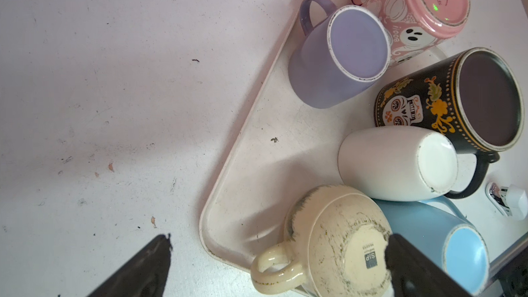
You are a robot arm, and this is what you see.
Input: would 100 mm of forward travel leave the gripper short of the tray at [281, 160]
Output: Yes
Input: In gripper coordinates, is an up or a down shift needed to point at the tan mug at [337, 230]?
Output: Down
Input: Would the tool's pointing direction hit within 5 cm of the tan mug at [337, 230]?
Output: No
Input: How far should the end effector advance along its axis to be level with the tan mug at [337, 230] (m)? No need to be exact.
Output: Roughly 0.06 m
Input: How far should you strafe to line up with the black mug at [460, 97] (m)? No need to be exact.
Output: Right by 0.18 m
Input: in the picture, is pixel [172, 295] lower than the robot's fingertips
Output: Yes
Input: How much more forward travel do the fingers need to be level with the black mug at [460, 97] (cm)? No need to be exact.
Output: Roughly 14 cm
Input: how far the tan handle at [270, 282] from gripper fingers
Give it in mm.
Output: Roughly 117 mm
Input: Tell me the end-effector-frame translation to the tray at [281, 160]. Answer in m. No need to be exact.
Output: Right by 0.01 m, down by 0.07 m, forward by 0.16 m
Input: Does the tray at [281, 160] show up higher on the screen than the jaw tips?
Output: Yes
